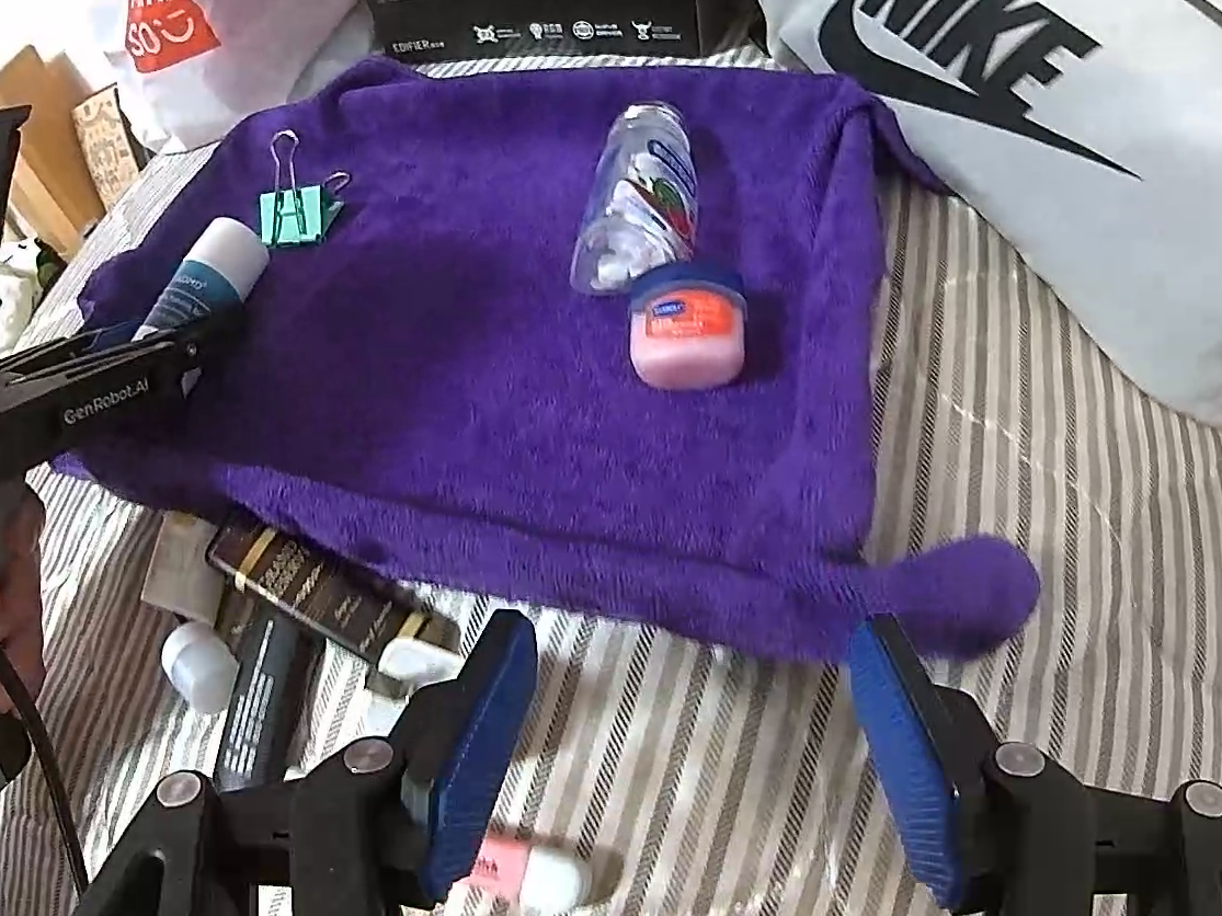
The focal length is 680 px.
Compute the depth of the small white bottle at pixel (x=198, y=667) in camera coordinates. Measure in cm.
15.3 cm.
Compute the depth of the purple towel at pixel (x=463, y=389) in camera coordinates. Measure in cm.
21.1 cm.
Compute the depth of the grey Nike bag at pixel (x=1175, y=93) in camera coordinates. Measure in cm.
12.6 cm.
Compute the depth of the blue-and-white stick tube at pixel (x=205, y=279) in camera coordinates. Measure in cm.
21.7 cm.
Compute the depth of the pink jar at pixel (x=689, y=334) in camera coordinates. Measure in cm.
19.0 cm.
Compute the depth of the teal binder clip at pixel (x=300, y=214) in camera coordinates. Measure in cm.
25.4 cm.
